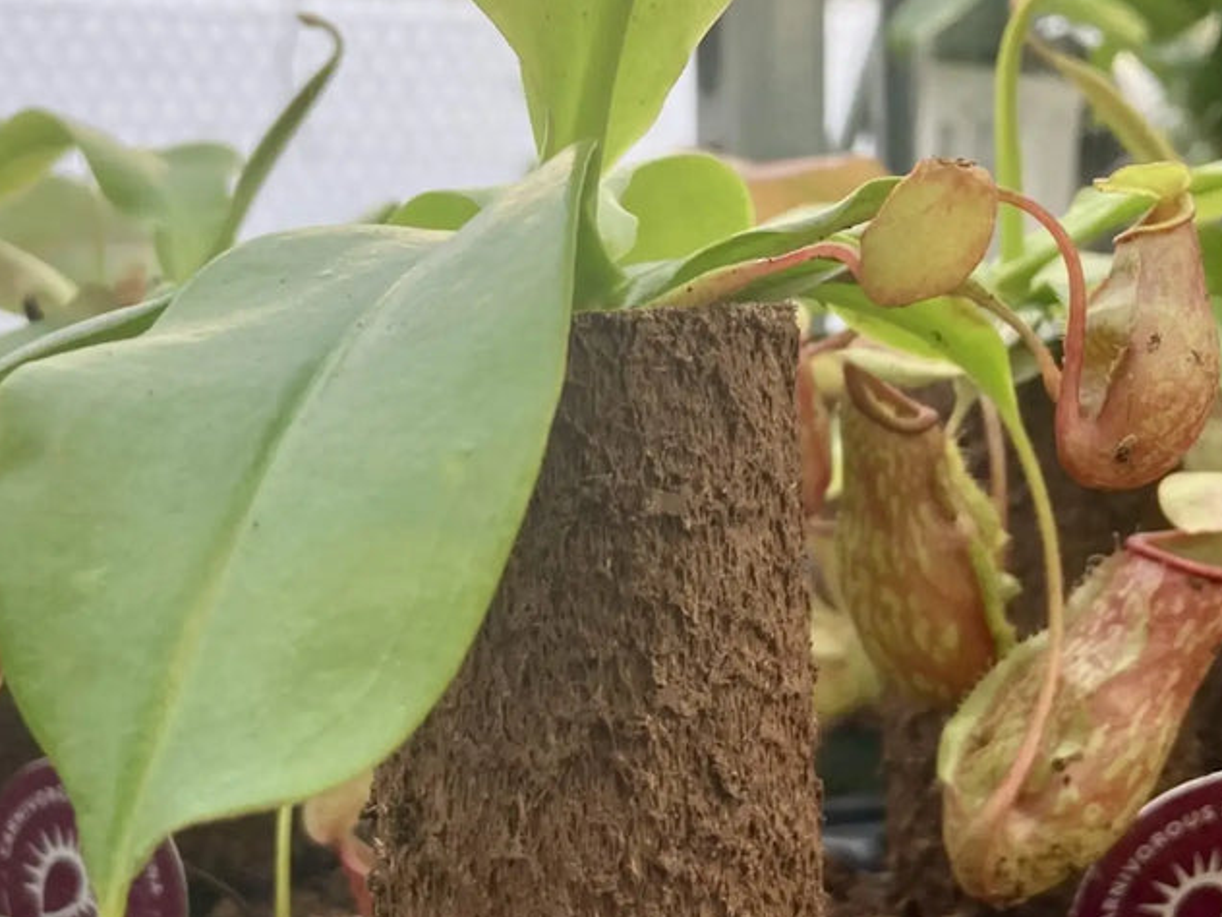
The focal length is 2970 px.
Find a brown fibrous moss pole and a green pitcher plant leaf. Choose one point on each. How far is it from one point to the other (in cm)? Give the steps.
Brown fibrous moss pole: at (617, 753), depth: about 40.3 cm
Green pitcher plant leaf: at (277, 509), depth: about 33.4 cm
Difference across the image: about 4.9 cm
Depth difference = 40.3 - 33.4 = 6.9 cm
Straight-line distance = sqrt(difference across the image^2 + depth difference^2) = sqrt(4.9^2 + 6.9^2) = 8.5 cm
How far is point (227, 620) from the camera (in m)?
0.326
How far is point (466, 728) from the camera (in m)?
0.410
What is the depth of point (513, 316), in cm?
33.9
